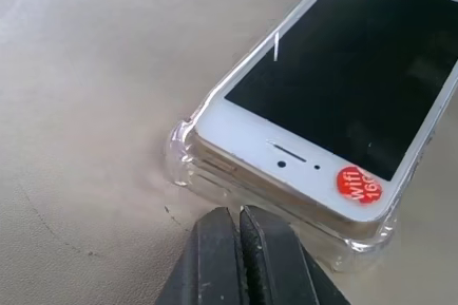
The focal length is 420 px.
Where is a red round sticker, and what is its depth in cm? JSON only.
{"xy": [357, 186], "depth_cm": 10.1}
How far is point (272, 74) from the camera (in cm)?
12.1
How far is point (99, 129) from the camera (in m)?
0.123
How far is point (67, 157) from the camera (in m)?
0.116
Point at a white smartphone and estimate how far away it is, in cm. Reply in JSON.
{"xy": [330, 109], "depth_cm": 11.6}
